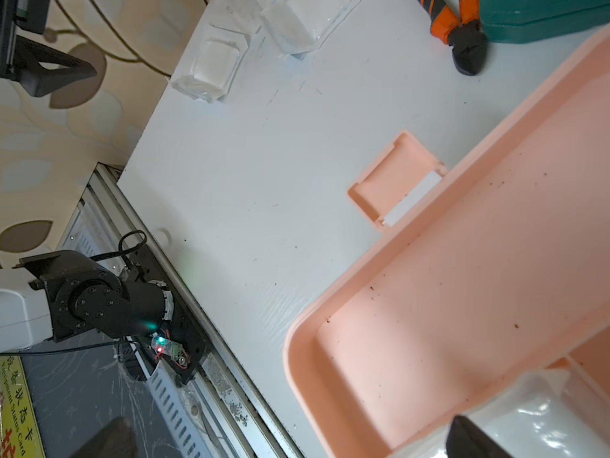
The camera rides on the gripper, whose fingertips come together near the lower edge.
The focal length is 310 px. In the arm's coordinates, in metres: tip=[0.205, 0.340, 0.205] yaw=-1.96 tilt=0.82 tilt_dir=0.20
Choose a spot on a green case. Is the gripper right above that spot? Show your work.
Green case: at (524, 11)
Going straight down, the gripper lands at: (371, 386)
Error right in the picture ≈ 0.102 m
Error up in the picture ≈ 0.242 m
Picture right, in the arm's axes = (cos(yaw), sin(yaw)) = (cos(-1.96), sin(-1.96)) = (-0.379, -0.925)
Picture up, in the arm's axes = (-sin(yaw), cos(yaw)) = (0.925, -0.379)
Move = error right × picture right + error up × picture up = 0.102 × (-0.379, -0.925) + 0.242 × (0.925, -0.379) = (0.185, -0.186) m
Goal = tip + move = (0.205, 0.340) + (0.185, -0.186) = (0.390, 0.154) m
Length of the move = √(0.185² + (-0.186)²) = 0.262 m
Lined up (within 0.02 m)? 0.262 ≥ 0.02, so no
